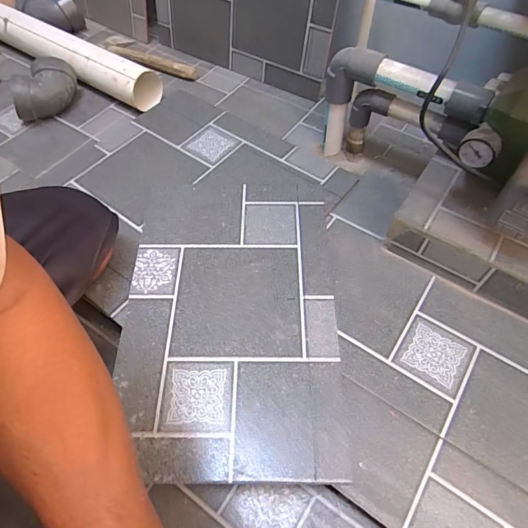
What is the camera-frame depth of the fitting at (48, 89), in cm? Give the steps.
Edges: (10, 87), (77, 87)
Actual size parallel to the image plane ≈ 15.2 cm
Size in the image = 77 - 10 = 67 px
Focal length ≈ 390 px
Depth = focal length · actual size / size in the image = 390 · 15.2 / 67 = 88.5 cm
